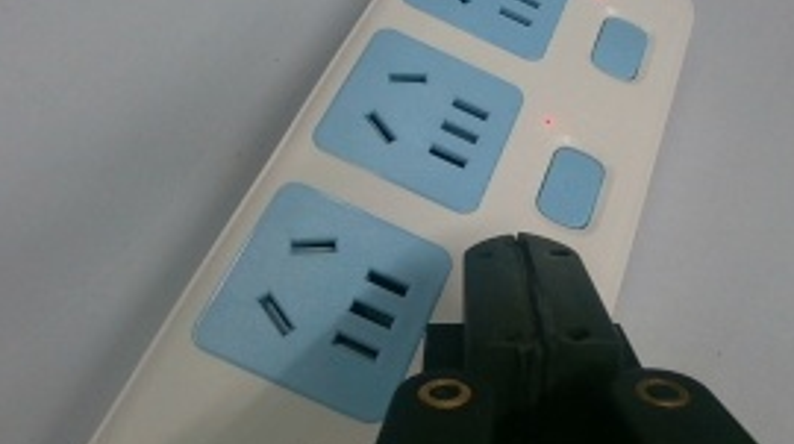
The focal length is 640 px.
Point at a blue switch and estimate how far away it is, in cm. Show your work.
Pixel: (619, 51)
Edge pixels: (598, 41), (643, 56)
Span in the image = √((643 − 598)² + (56 − 41)²) = 47 px
Physical span ≈ 1.1 cm
Depth = focal length × physical span / span in the image = 640 × 1.1 / 47 = 15.0 cm
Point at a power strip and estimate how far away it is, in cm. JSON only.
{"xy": [474, 133], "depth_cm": 12.9}
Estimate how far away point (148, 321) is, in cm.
13.0
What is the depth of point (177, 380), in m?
0.099
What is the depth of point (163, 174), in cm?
14.3
